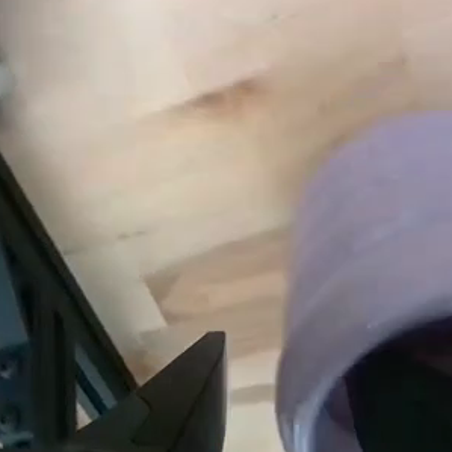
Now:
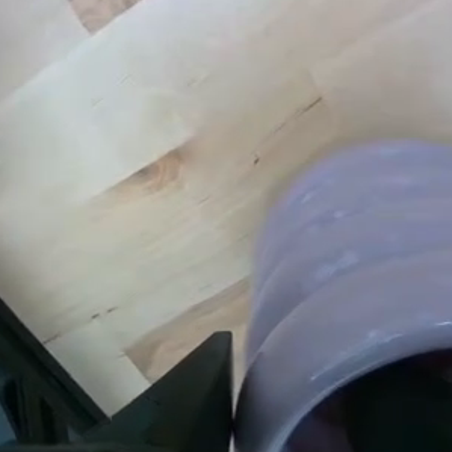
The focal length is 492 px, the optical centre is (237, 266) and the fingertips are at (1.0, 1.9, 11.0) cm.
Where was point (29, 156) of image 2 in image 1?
[91, 57]
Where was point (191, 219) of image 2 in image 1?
[245, 155]
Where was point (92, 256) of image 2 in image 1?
[134, 174]
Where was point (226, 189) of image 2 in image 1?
[287, 131]
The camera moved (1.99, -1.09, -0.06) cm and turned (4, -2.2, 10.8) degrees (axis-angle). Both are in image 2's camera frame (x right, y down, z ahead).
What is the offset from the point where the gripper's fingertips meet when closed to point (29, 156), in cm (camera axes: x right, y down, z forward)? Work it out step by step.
Match in image 1: (91, 57)
Lens distortion: small
Without the rotation = (91, 57) rotated by (-4, 2.2, -10.8) degrees = (83, 126)
Disparity in x = 83 - 29 = 54 px
Pixels from centre = 83 - 237 = -154 px
Depth = (focal length * move right - pixels from centre * move ahead) / disparity = (492 * 1.99 - (-154) * (-0.06)) / 54 = (979.08 - 9.24) / 54 = 969.84 / 54 = 18.0 cm
Right of the camera = (x - centre x) * depth / focal length = (29 - 237) * 18.0 / 492 = -7.6 cm
Down from the camera = (y - centre y) * depth / focal length = (156 - 266) * 18.0 / 492 = -4.0 cm
From the fingertips = (right, down, depth) - fingertips = (-7.6, -4.0, 18.0) - (1.0, 1.9, 11.0) = (-8.6, -5.9, 7.0) cm
Is that point where the fingertips would close? no
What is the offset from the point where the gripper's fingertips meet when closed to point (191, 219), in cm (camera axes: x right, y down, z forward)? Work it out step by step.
Match in image 1: (245, 155)
Lens distortion: small
Without the rotation = (245, 155) rotated by (-4, 2.2, -10.8) degrees = (246, 189)
Disparity in x = 246 - 191 = 55 px
Pixels from centre = 246 - 237 = 9 px
Depth = (focal length * move right - pixels from centre * move ahead) / disparity = (492 * 1.99 - 9 * (-0.06)) / 55 = (979.08 - (-0.54)) / 55 = 979.62 / 55 = 17.8 cm
Right of the camera = (x - centre x) * depth / focal length = (191 - 237) * 17.8 / 492 = -1.7 cm
Down from the camera = (y - centre y) * depth / focal length = (219 - 266) * 17.8 / 492 = -1.7 cm
From the fingertips = (right, down, depth) - fingertips = (-1.7, -1.7, 17.8) - (1.0, 1.9, 11.0) = (-2.7, -3.6, 6.8) cm
Is that point where the fingertips would close? no
